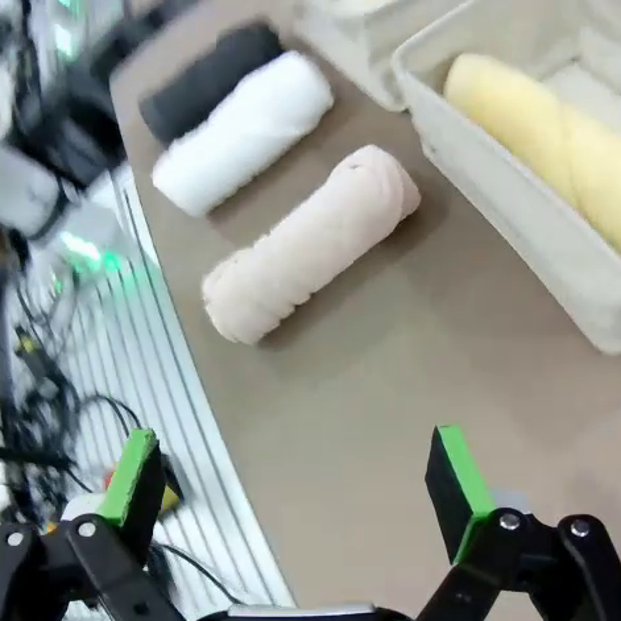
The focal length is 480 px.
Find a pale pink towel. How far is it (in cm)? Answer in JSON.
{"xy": [257, 286], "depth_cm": 40.3}
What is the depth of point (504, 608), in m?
0.287
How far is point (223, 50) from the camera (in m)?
0.541
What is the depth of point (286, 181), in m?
0.508
